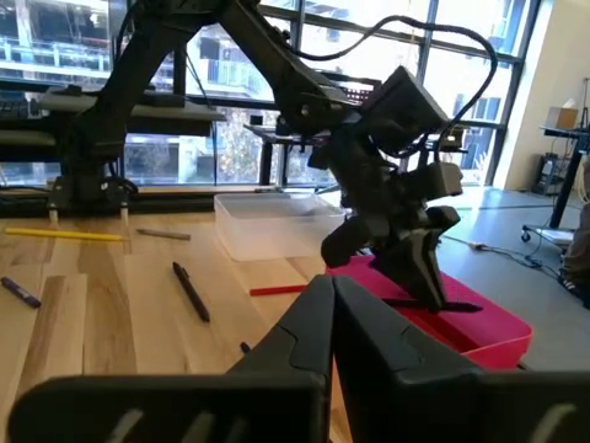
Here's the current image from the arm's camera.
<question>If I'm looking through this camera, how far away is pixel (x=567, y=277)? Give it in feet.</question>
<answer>8 feet</answer>
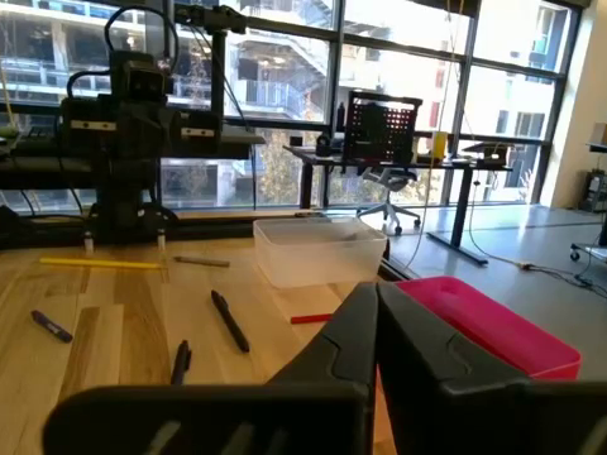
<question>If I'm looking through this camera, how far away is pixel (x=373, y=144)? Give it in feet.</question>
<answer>8 feet</answer>
